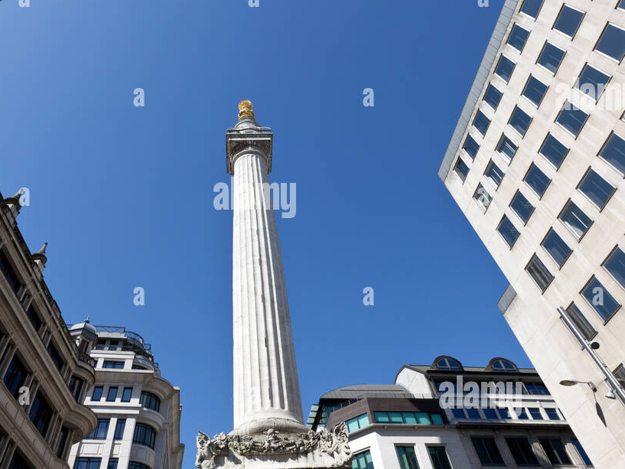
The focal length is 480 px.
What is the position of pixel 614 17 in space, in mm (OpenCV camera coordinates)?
(16144, -11753, 28478)

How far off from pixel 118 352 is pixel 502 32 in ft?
169

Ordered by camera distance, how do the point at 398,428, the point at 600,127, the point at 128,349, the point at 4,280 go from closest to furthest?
the point at 4,280 < the point at 600,127 < the point at 398,428 < the point at 128,349

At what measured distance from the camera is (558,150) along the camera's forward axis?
105 feet

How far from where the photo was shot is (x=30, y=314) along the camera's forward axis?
1128 inches

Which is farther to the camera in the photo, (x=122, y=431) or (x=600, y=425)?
(x=122, y=431)

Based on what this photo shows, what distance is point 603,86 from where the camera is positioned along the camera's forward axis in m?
29.1

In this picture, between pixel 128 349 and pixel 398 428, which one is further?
pixel 128 349

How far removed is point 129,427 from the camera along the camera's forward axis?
48.4 meters

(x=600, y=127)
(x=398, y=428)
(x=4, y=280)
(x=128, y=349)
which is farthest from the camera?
(x=128, y=349)

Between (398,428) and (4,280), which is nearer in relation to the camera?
(4,280)

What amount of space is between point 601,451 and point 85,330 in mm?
51620

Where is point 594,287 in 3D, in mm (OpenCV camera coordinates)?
(15511, 2966, 29279)

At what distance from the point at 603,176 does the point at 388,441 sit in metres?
29.4

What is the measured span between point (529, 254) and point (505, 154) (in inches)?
300

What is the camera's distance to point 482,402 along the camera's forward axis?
52992mm

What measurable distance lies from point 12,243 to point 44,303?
210 inches

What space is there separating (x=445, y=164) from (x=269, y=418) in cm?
3231

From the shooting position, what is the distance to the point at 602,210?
94.3 feet

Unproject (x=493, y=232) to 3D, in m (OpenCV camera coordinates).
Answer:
(13.33, -0.11, 38.32)

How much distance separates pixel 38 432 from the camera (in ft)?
91.6

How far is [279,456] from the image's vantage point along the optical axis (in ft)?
57.0

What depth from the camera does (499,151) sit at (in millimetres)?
37608
